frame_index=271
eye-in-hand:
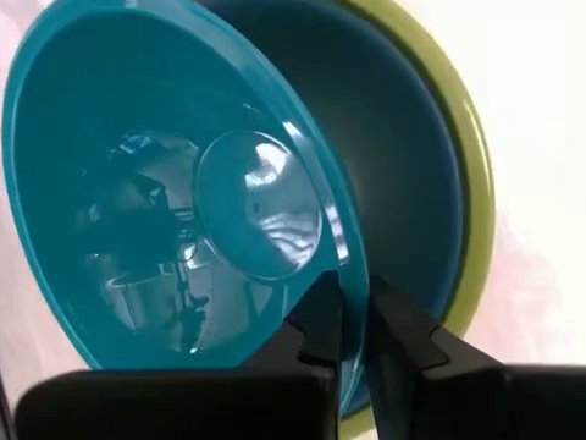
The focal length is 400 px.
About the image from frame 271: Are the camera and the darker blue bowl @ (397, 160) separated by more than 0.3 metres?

no

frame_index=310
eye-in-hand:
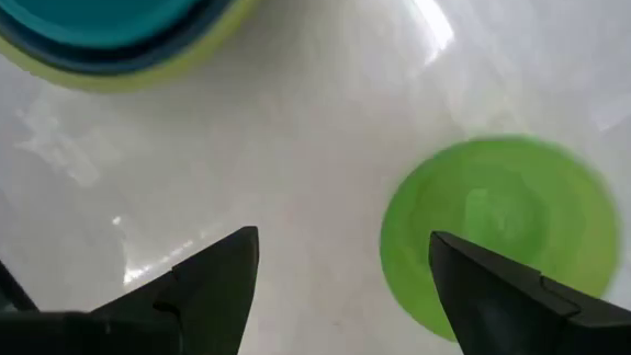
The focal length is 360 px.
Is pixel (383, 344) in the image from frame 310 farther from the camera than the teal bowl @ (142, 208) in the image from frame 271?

yes

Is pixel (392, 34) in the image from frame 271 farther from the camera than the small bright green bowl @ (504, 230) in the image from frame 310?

no

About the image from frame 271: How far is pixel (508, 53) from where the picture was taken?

0.183 metres

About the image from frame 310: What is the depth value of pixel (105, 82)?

0.169 metres

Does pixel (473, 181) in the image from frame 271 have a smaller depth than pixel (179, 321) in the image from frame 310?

no

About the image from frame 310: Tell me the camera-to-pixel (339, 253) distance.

0.228 metres

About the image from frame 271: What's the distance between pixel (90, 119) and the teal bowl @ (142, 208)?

0.039 metres

